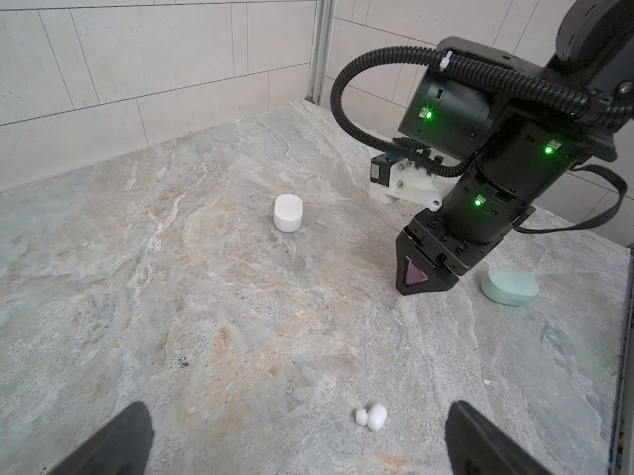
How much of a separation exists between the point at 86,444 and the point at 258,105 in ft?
2.482

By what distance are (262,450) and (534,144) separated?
11.74 inches

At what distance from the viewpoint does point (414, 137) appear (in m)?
0.246

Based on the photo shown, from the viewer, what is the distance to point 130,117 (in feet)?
1.733

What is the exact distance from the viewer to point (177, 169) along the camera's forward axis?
1.666 feet

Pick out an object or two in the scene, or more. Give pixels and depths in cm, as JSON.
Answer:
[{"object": "tabletop", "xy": [205, 304], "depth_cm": 33.3}, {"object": "white earbud", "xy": [371, 417], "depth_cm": 26.6}]

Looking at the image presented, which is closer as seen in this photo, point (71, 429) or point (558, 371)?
point (71, 429)

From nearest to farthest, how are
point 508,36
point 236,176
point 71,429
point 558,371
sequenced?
1. point 71,429
2. point 558,371
3. point 236,176
4. point 508,36

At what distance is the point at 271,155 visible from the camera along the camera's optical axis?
58.2cm

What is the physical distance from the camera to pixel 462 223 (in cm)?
29.0

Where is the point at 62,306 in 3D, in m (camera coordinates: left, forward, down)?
(0.267, 0.304, 0.068)

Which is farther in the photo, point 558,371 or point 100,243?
point 100,243

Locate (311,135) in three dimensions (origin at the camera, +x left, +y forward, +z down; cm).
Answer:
(1.6, 66.8, -20.6)

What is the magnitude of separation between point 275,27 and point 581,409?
30.12 inches

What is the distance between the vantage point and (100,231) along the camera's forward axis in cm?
38.6

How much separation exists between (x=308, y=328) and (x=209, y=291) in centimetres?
12.0

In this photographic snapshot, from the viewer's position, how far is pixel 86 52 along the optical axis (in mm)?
440

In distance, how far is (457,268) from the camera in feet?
0.946
